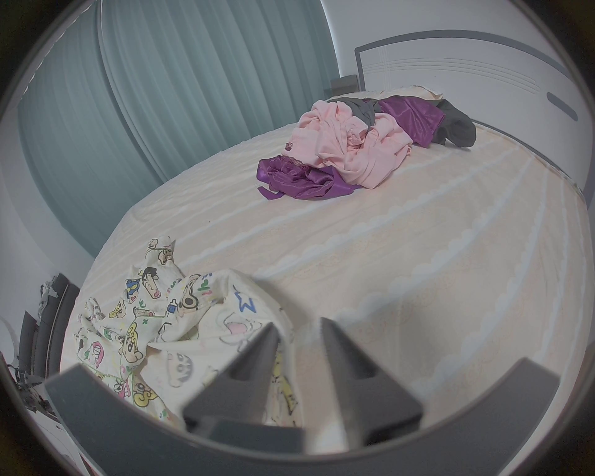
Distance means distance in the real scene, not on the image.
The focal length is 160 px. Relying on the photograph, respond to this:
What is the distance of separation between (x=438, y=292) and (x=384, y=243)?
0.233ft

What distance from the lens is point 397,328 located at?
0.331 feet

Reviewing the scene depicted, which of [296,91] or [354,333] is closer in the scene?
[354,333]

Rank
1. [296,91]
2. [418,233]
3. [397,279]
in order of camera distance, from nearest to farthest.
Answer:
[397,279]
[418,233]
[296,91]

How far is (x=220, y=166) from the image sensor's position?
57.1 cm

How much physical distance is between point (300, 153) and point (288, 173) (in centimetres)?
4.4

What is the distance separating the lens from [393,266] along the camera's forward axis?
0.448ft

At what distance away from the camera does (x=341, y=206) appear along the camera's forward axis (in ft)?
0.69

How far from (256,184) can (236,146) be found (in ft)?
2.30

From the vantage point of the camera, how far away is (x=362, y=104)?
0.28 m

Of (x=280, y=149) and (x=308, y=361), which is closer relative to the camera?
(x=308, y=361)

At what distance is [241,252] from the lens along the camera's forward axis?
0.661ft

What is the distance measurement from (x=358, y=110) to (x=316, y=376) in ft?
1.44

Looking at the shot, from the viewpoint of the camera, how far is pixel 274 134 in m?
0.74

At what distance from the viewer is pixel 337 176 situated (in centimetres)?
22.5

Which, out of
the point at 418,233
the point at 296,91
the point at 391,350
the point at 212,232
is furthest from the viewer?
the point at 296,91

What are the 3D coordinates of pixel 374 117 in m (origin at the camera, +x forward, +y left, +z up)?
(0.279, -0.170, 0.264)

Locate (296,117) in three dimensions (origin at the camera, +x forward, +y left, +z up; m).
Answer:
(1.192, 0.007, 1.045)

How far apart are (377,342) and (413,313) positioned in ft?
0.13

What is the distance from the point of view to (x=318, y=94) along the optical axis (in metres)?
1.14

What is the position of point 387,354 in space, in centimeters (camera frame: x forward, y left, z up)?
(9.1, -6.6, -8.5)

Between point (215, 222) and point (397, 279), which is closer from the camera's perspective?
point (397, 279)

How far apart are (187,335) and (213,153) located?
1412mm
